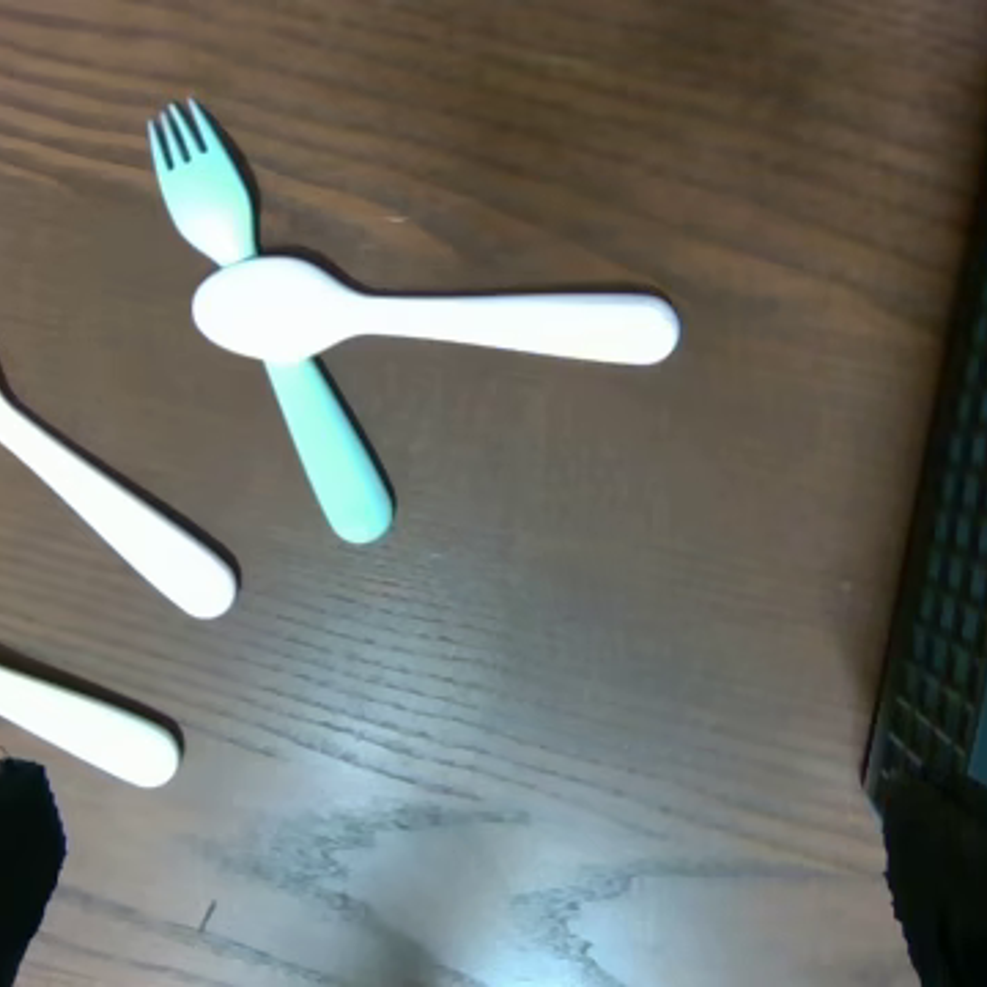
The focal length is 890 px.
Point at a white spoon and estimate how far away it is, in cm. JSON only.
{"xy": [272, 305], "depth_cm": 29.4}
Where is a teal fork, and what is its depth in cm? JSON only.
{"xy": [206, 193], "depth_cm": 29.1}
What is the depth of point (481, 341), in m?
0.296
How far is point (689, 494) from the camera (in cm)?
29.8
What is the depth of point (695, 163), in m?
0.290
